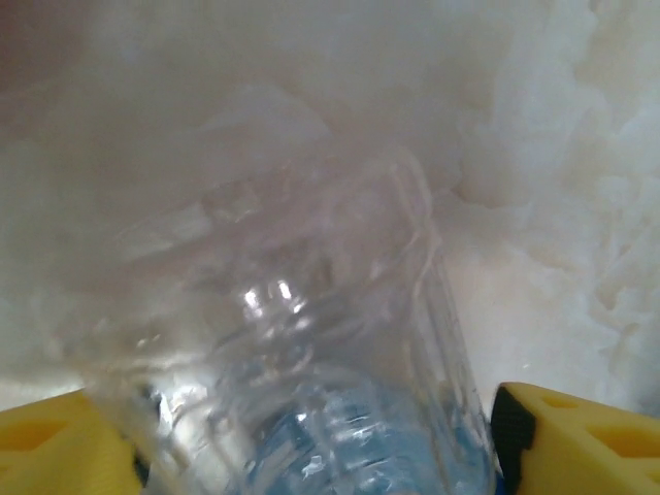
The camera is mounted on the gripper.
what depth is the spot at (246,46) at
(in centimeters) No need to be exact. I'd estimate 9 cm.
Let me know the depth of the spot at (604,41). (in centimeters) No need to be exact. 12 cm, roughly.
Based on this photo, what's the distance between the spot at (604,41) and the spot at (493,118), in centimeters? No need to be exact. About 4 cm.
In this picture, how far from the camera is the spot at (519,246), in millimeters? The camera is 129 mm from the spot at (519,246).
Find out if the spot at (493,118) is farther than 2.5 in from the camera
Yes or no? Yes.
